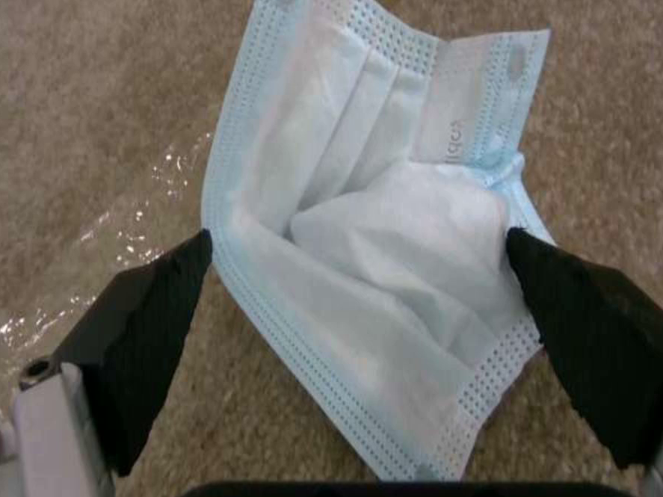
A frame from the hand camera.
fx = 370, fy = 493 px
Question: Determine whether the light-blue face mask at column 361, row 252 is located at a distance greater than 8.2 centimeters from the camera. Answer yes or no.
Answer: yes

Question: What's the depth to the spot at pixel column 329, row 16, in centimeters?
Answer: 13.3 centimeters

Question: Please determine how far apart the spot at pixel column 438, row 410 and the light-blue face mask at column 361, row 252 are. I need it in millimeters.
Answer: 46 millimeters

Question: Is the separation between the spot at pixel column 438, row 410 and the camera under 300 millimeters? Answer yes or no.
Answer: yes

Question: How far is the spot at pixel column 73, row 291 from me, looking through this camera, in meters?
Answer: 0.147 meters

